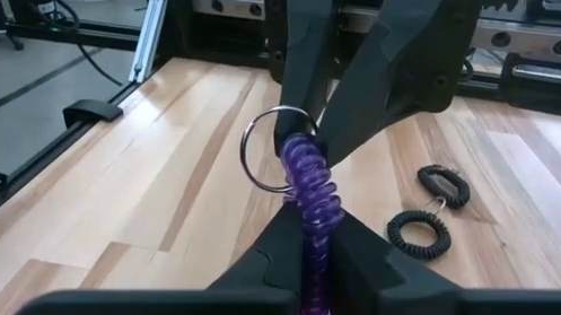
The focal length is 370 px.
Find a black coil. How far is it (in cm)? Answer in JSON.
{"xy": [403, 220], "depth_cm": 29.9}
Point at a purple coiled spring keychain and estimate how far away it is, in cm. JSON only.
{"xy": [310, 190], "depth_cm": 9.1}
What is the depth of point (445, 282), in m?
0.061
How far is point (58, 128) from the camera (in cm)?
193.9
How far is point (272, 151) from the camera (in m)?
0.377
